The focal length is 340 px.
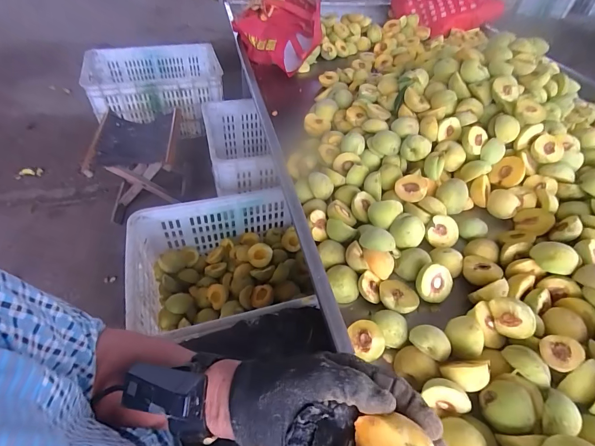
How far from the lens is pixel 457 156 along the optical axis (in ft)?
2.339

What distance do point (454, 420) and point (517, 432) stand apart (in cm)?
7.0

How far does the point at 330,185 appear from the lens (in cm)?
69.0

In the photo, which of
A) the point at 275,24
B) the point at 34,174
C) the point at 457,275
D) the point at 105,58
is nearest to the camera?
the point at 457,275

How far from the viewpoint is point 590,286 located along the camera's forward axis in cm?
50.8

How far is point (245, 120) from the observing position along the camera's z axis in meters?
1.251

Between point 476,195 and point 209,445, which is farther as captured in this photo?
point 476,195

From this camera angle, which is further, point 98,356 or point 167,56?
point 167,56

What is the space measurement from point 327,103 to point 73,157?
3.625ft

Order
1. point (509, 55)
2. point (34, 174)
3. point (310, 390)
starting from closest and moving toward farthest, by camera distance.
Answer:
point (310, 390) < point (509, 55) < point (34, 174)

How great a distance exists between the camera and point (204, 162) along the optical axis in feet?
4.991

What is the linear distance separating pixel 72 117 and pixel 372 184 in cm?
150.8

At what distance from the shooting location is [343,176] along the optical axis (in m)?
0.710

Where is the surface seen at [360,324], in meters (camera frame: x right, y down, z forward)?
(0.090, 0.145, 0.488)

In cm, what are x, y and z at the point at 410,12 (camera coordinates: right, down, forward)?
(48.2, -89.5, 146.0)

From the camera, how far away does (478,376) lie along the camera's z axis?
0.417m

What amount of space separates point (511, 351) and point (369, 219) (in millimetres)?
292

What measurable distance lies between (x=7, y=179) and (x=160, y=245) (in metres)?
0.788

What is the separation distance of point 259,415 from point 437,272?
371 millimetres

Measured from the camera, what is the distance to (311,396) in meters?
0.273

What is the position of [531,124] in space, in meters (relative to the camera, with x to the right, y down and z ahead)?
(0.495, -0.207, 0.724)

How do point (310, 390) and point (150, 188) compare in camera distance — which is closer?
point (310, 390)

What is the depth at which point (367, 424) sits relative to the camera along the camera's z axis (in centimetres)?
27.4
